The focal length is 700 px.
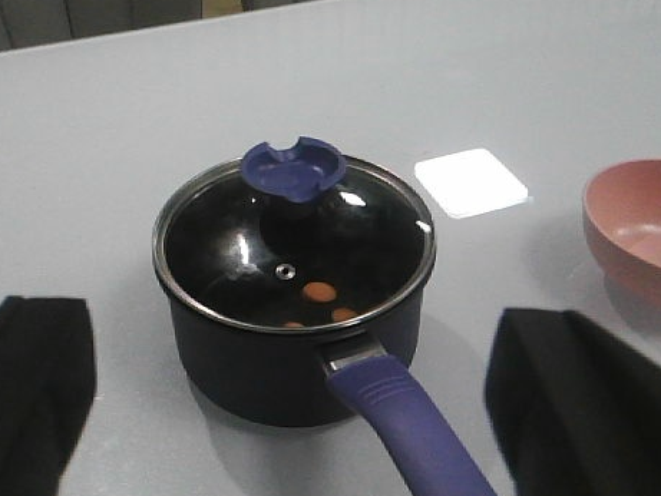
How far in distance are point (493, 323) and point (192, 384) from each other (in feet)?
0.671

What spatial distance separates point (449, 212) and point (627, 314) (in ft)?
0.502

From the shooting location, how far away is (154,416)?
0.435 m

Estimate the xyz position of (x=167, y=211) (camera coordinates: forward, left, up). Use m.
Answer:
(0.441, 0.104, 0.023)

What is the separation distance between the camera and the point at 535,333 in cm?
10.2

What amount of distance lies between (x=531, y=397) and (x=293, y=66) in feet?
2.421

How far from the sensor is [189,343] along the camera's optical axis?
41.3 centimetres

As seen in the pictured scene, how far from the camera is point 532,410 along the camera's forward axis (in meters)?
0.096

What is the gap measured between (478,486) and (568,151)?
0.442 meters

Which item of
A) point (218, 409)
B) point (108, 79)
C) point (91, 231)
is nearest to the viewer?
point (218, 409)

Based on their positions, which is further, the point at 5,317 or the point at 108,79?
the point at 108,79

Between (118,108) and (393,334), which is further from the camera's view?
(118,108)

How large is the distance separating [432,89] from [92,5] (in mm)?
816

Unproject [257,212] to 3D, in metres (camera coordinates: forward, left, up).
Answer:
(0.419, 0.044, 0.021)

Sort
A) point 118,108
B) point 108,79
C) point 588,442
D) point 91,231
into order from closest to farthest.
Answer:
point 588,442, point 91,231, point 118,108, point 108,79

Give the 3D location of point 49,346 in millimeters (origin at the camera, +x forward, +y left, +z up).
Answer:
(94, 38, -13)

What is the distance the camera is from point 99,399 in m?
0.443

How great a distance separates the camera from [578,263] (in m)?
0.537

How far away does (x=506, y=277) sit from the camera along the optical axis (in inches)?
20.64

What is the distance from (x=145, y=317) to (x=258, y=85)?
35.3 cm

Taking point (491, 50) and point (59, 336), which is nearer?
point (59, 336)

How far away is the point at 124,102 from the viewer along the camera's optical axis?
732mm

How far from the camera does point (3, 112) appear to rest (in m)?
0.712
